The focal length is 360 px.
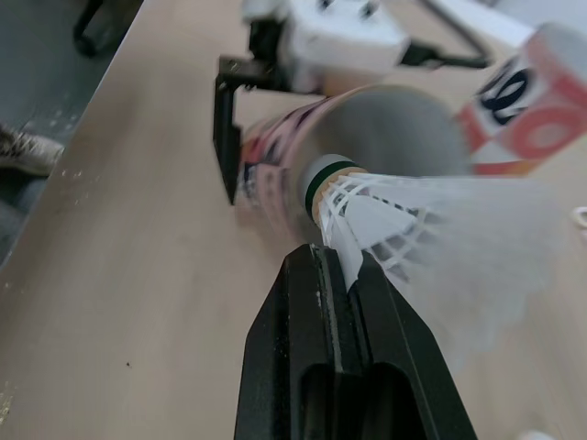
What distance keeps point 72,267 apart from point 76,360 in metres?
0.049

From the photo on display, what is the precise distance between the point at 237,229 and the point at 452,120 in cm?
14.7

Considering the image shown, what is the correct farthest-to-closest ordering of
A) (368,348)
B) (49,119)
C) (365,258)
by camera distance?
(49,119) → (365,258) → (368,348)

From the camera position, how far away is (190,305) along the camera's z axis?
19.9 cm

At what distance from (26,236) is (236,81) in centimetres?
14.0

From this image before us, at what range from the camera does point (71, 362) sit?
16.6cm

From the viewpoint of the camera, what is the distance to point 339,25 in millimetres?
143

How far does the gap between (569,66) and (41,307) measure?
298 millimetres

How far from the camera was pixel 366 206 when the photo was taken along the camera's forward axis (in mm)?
100

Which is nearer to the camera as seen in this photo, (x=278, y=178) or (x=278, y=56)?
(x=278, y=178)

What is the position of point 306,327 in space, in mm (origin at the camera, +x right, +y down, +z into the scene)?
(2, 18, 62)

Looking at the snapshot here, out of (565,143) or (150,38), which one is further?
(150,38)

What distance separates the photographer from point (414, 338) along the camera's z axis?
0.062 meters

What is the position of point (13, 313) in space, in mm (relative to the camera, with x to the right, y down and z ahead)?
(-135, 45, 169)

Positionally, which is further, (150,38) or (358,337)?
(150,38)

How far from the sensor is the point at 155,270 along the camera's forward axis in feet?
0.663

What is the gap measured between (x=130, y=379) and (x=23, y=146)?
867 mm

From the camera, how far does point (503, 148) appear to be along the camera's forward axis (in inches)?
8.97

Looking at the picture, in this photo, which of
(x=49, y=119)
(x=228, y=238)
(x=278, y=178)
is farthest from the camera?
(x=49, y=119)

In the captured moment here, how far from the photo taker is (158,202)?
22.5 cm

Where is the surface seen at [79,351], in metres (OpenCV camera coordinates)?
(-0.104, 0.063, 0.169)

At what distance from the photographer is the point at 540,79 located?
0.198 meters

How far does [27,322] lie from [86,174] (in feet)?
0.305
